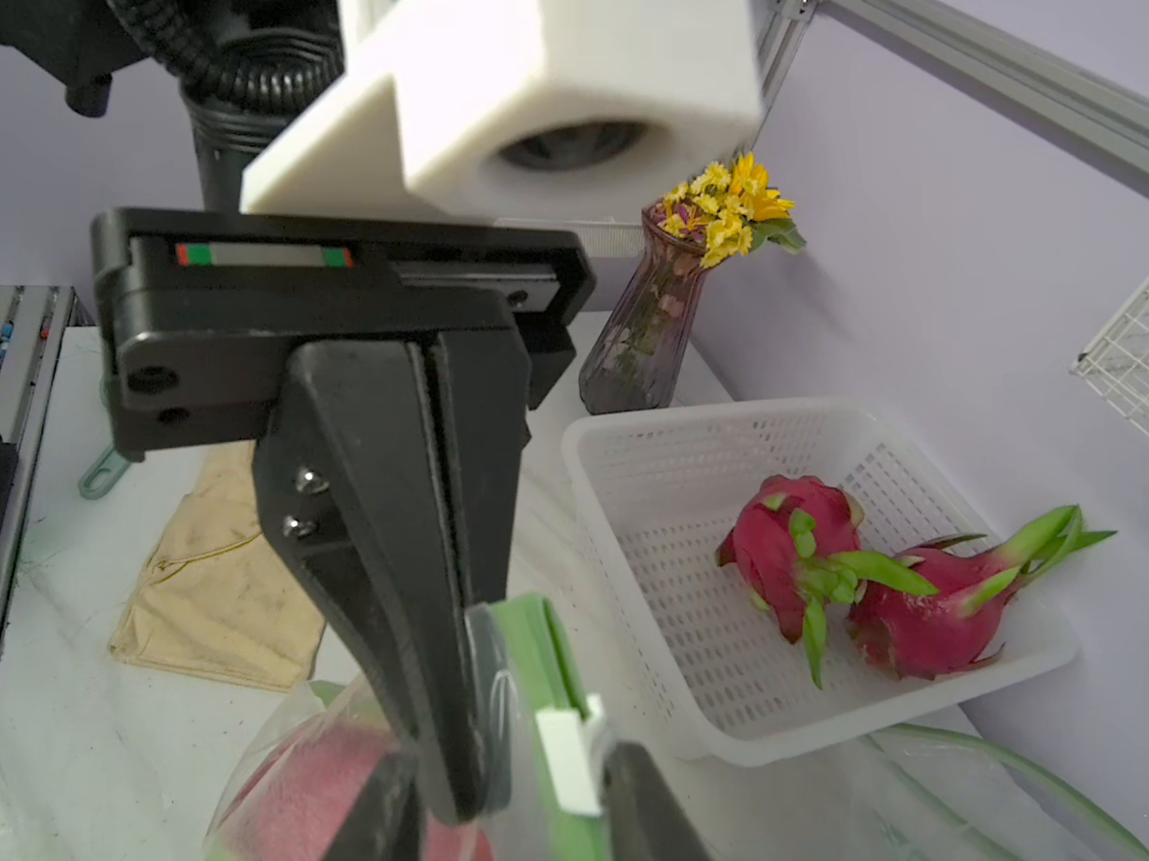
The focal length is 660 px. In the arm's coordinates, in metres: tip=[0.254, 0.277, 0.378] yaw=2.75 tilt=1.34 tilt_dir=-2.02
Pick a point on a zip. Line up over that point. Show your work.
Zip: at (539, 649)
Where the gripper would land: (509, 787)
Offset right in the image ≈ 0.003 m
Offset up in the image ≈ 0.016 m
Image right, in the arm's axes = (cos(yaw), sin(yaw)) = (cos(2.75), sin(2.75)) = (-0.924, 0.382)
Image up, in the arm's axes = (-sin(yaw), cos(yaw)) = (-0.382, -0.924)
Move = offset right × image right + offset up × image up = 0.003 × (-0.924, 0.382) + 0.016 × (-0.382, -0.924) = (-0.009, -0.014) m
Target = tip + move = (0.254, 0.277) + (-0.009, -0.014) = (0.245, 0.263) m
Length of the move = √((-0.009)² + (-0.014)²) = 0.017 m
Already lined up (within 0.02 m)? 0.017 < 0.02, so yes
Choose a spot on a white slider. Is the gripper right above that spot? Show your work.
White slider: at (566, 756)
Where the gripper would land: (509, 787)
Offset right in the image ≈ 0.007 m
Offset up in the image ≈ 0.002 m
Image right, in the arm's axes = (cos(yaw), sin(yaw)) = (cos(2.75), sin(2.75)) = (-0.924, 0.382)
Image up, in the arm's axes = (-sin(yaw), cos(yaw)) = (-0.382, -0.924)
Move = offset right × image right + offset up × image up = 0.007 × (-0.924, 0.382) + 0.002 × (-0.382, -0.924) = (-0.007, 0.001) m
Target = tip + move = (0.254, 0.277) + (-0.007, 0.001) = (0.247, 0.278) m
Length of the move = √((-0.007)² + 0.001²) = 0.007 m
Lined up (within 0.02 m)? 0.007 < 0.02, so yes
